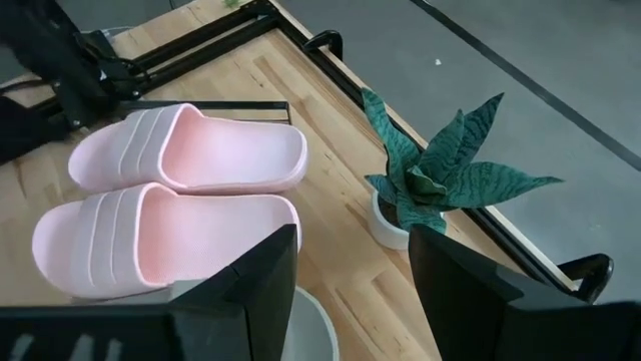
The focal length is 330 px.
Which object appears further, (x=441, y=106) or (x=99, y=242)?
(x=441, y=106)

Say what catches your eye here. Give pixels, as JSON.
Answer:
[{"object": "pink slides", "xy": [168, 194]}]

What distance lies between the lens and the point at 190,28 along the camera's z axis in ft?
2.29

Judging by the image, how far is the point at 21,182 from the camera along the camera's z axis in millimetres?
533

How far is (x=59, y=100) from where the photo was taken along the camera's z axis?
1.841ft

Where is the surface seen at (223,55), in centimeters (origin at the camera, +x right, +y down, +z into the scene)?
(-21.2, -25.8, 66.6)

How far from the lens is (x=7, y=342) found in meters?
0.04

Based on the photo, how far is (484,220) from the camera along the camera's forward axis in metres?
0.49

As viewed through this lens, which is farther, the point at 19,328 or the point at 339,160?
the point at 339,160

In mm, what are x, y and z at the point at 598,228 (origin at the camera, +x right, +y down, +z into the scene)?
(1215, 210, 1438)

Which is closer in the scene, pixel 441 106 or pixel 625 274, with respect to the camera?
pixel 625 274

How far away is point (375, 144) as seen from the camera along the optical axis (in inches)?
22.35

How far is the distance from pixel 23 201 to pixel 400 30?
203.0 cm

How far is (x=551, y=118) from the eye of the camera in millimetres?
1725

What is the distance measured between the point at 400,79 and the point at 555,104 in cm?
85.6

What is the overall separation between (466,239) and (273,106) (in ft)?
1.30

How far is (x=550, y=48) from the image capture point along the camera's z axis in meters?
1.97
